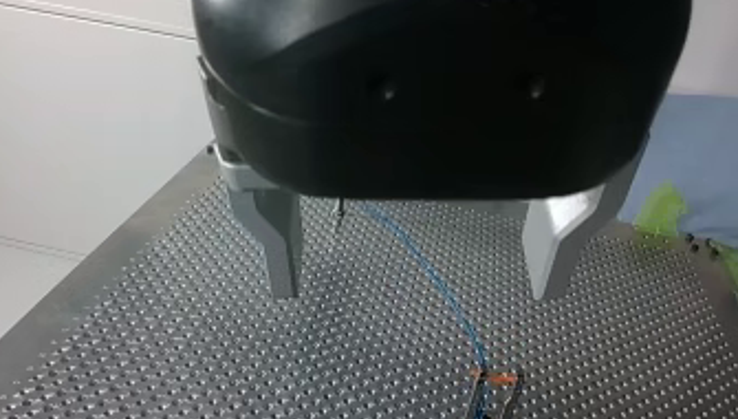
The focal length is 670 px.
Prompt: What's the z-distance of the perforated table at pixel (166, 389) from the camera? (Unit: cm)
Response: 61.6

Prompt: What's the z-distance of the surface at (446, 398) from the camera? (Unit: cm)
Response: 65.5

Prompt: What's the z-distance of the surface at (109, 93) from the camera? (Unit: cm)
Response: 164.8

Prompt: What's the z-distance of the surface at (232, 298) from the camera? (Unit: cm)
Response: 75.0

